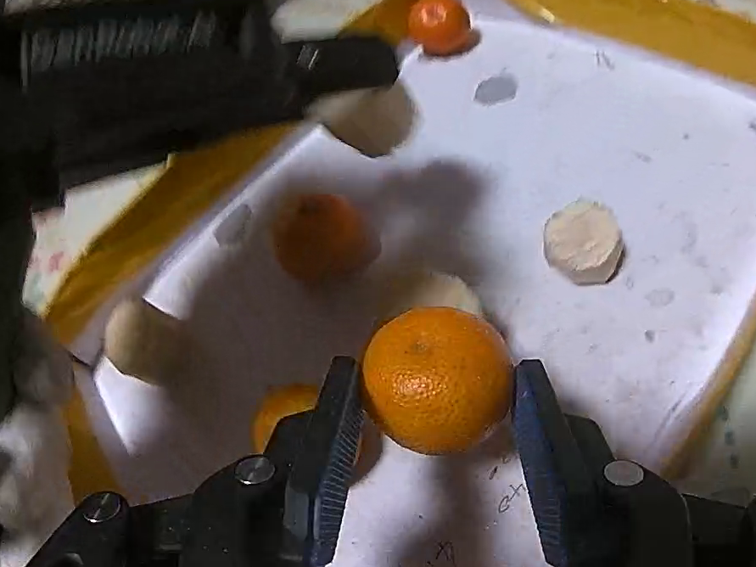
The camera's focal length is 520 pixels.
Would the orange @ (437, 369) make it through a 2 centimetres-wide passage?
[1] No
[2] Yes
1
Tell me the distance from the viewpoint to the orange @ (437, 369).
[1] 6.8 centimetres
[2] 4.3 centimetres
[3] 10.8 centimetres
3
